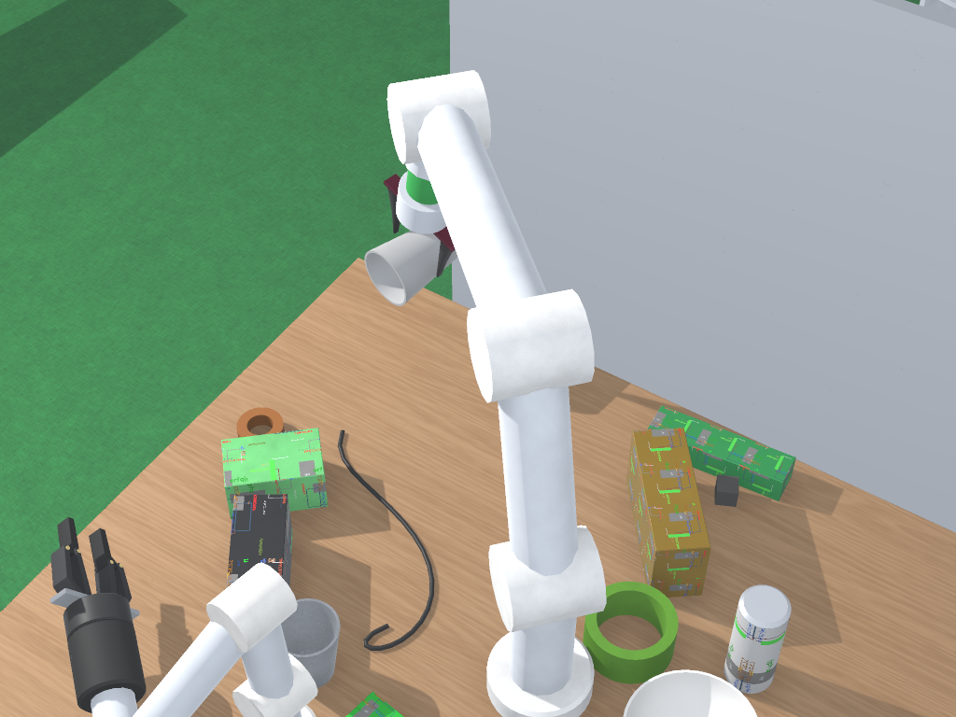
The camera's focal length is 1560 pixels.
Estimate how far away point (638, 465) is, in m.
1.772
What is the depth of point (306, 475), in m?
1.791
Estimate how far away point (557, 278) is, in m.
2.314
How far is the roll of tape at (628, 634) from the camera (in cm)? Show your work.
True size ≈ 10.8 cm
Edge pixels: (620, 681), (638, 583)
Size in the image = √((638 - 620)² + (681 - 583)²) = 100 px
Distance = focal length × true size / size in the image = 1560 × 10.8 / 100 = 168.5 cm
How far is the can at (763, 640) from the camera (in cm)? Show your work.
True size ≈ 5.1 cm
Edge pixels: (732, 633), (781, 644)
Size in the image = √((781 - 732)² + (644 - 633)²) = 50 px
Distance = focal length × true size / size in the image = 1560 × 5.1 / 50 = 159.1 cm
